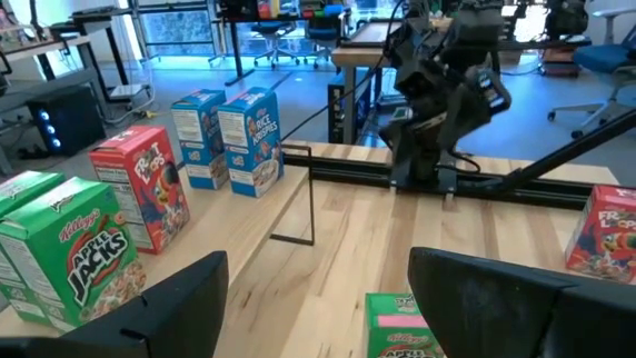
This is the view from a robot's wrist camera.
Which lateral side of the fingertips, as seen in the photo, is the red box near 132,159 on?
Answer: left
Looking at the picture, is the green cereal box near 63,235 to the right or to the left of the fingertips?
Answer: left
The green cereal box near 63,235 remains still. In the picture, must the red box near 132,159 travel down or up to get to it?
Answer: down
